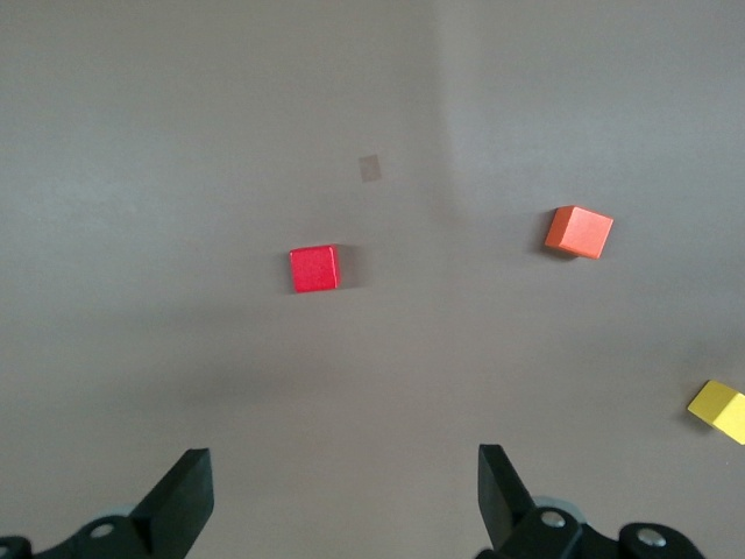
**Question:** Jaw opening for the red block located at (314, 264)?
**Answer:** Around 0.052 m across.

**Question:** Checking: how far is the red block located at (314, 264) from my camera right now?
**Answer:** It's roughly 0.519 m from the lens.

